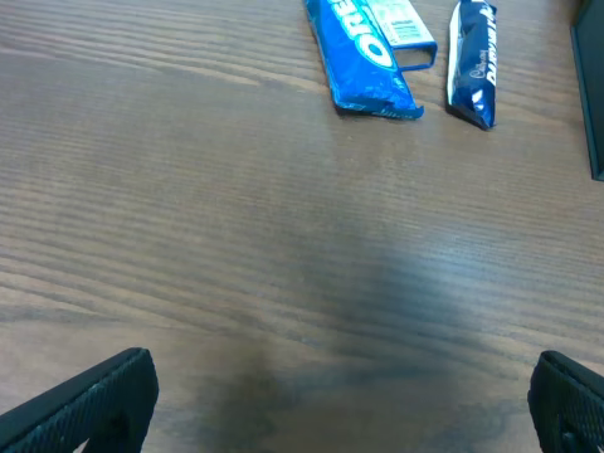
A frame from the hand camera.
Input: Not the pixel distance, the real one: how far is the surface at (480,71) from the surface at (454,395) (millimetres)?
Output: Around 203 millimetres, point to point.
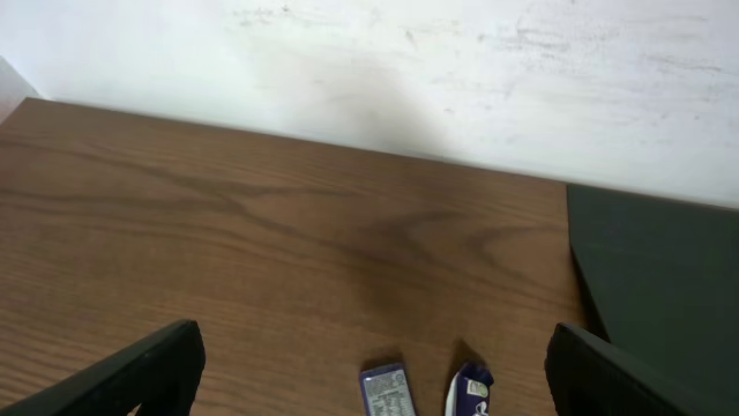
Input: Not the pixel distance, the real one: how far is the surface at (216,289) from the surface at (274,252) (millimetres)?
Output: Around 66 millimetres, point to point.
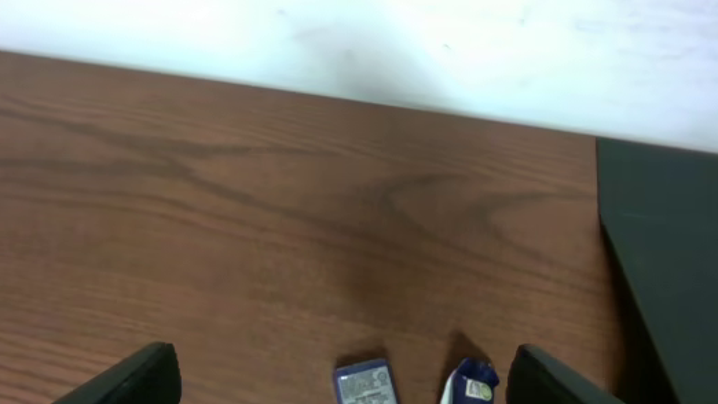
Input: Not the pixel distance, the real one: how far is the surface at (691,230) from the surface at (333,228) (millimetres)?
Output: Around 292 millimetres, point to point.
